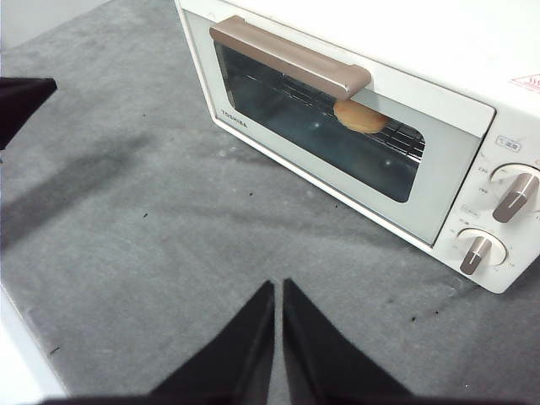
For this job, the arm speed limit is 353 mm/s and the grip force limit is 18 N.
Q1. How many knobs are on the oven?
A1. Two knobs

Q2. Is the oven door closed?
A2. Yes, the oven door is closed.

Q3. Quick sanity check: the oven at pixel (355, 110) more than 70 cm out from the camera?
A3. No

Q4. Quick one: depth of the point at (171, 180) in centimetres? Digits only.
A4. 46.7

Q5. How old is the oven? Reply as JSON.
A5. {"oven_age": null, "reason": "can't tell from the photo"}

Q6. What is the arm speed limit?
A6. The arm speed limit is 353 mm/s.

